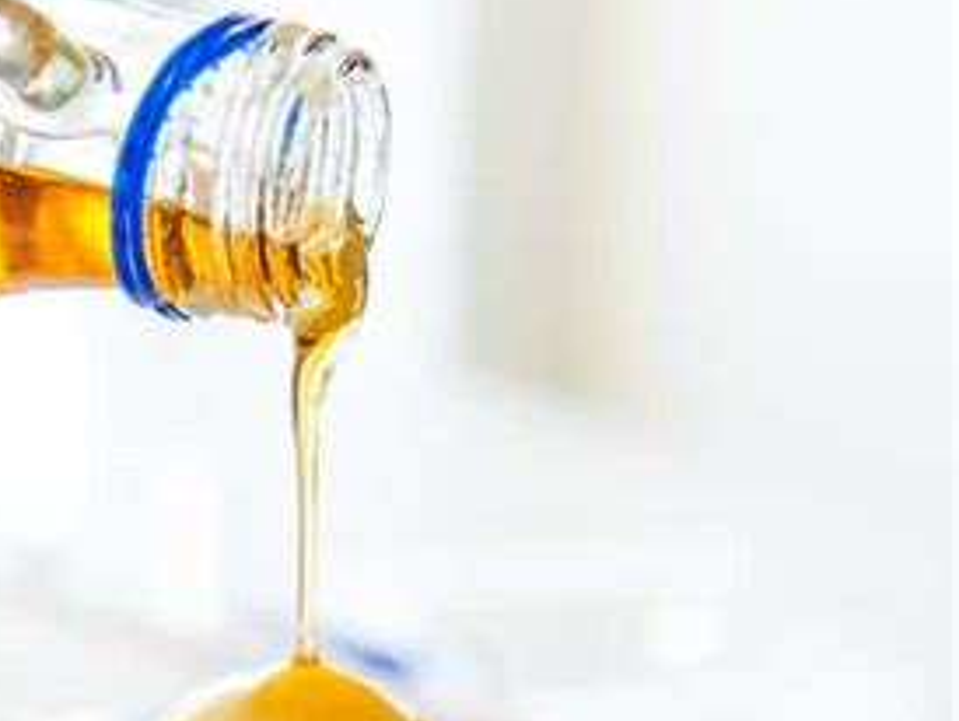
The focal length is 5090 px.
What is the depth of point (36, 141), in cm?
50.5
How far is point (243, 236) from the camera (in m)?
0.494
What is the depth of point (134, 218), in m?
0.496
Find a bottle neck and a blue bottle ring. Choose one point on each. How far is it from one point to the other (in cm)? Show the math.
Bottle neck: pixel (85, 138), depth ≈ 50.2 cm
Blue bottle ring: pixel (148, 138), depth ≈ 49.2 cm
Gap in the image plane ≈ 0.6 cm
Depth gap = 50.2 − 49.2 = 1.0 cm
Straight-line distance = √(gap in the image plane² + depth gap²) = √(0.6² + 1.0²) = 1.2 cm
